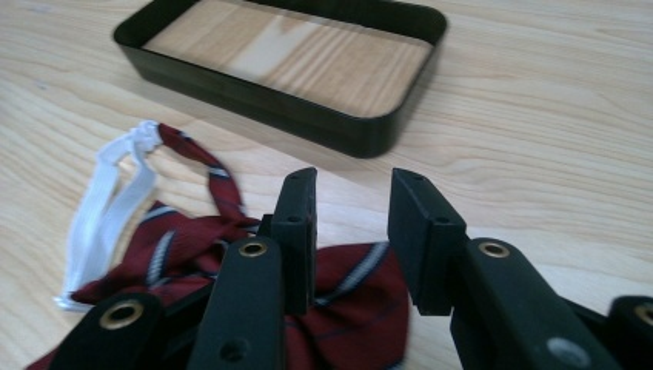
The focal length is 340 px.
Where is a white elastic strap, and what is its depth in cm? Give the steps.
Pixel: (102, 215)
Endpoints: (74, 311), (142, 122)
Span in the image = sqrt((142 - 74)^2 + (311 - 122)^2) = 201 px
True span ≈ 10.2 cm
Depth = focal length * true span / span in the image = 340 * 10.2 / 201 = 17.3 cm
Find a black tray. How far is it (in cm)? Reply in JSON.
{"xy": [359, 136], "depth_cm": 16.1}
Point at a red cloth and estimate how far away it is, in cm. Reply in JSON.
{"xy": [347, 335], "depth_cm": 11.7}
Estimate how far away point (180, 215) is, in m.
0.16
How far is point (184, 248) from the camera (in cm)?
14.0
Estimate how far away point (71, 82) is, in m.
0.24
